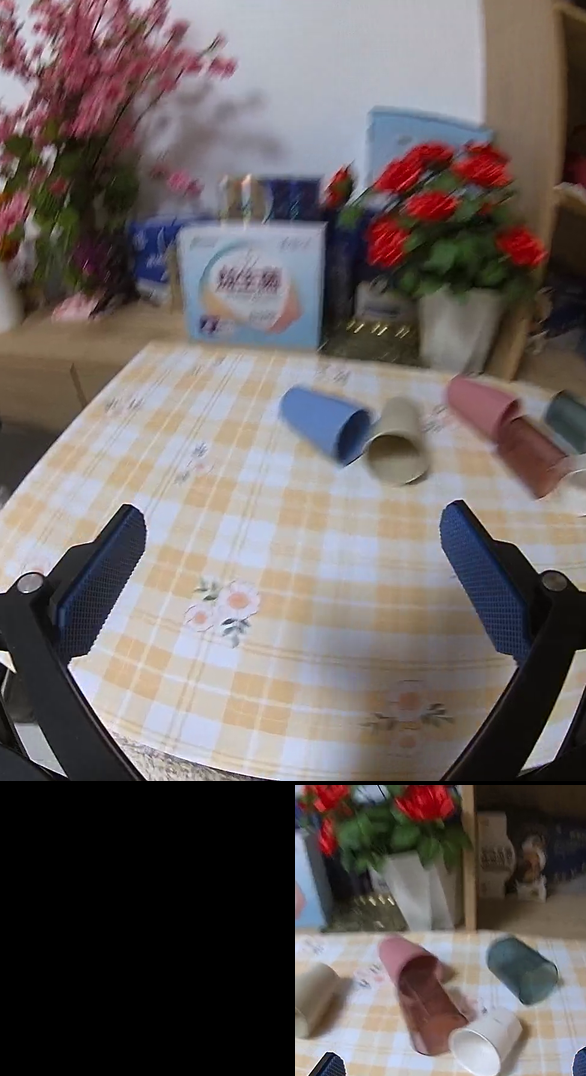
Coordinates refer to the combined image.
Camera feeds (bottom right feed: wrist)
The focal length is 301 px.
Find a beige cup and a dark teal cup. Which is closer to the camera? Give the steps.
Beige cup: at (301, 1002), depth ≈ 35.2 cm
Dark teal cup: at (522, 969), depth ≈ 39.0 cm
Comparison: 35.2 < 39.0
Closer: beige cup
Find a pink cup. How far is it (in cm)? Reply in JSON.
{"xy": [401, 954], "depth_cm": 41.0}
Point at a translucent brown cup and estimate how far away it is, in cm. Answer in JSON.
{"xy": [432, 1015], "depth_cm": 32.1}
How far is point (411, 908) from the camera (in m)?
0.565
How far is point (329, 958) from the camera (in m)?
0.526
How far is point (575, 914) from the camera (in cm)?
67.5
